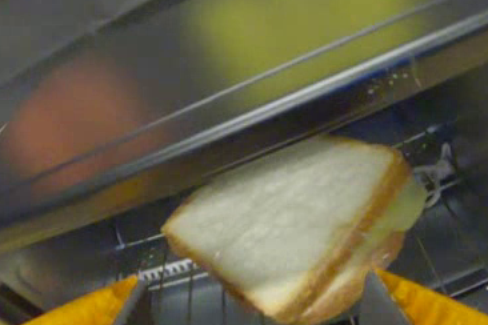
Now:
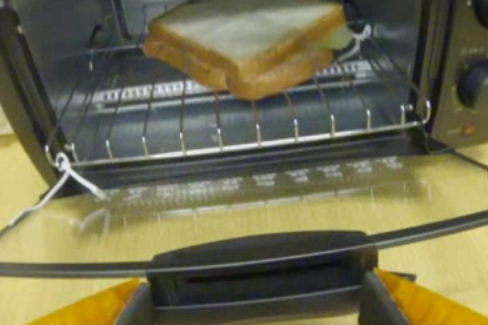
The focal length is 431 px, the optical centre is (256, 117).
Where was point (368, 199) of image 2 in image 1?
out of view
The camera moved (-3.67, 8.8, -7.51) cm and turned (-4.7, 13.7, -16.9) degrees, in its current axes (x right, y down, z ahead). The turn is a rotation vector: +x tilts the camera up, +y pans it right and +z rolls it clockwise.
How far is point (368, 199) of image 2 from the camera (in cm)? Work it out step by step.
Match in image 1: out of view, so can't triangulate
Depth ≈ 28.1 cm
